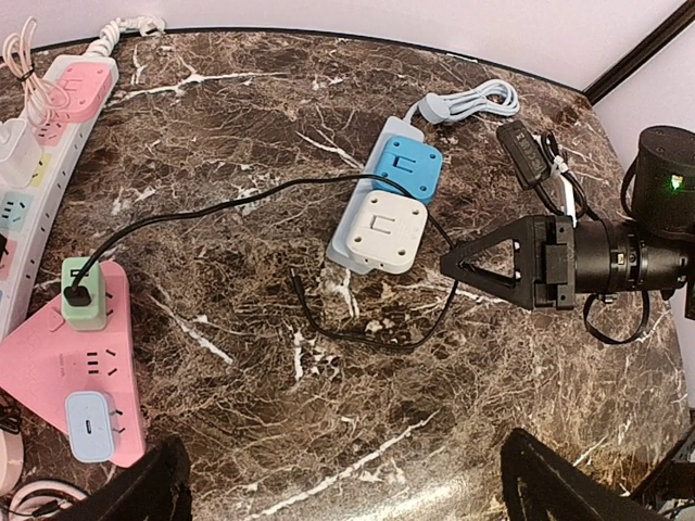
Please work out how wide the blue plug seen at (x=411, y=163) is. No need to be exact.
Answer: About 6 cm
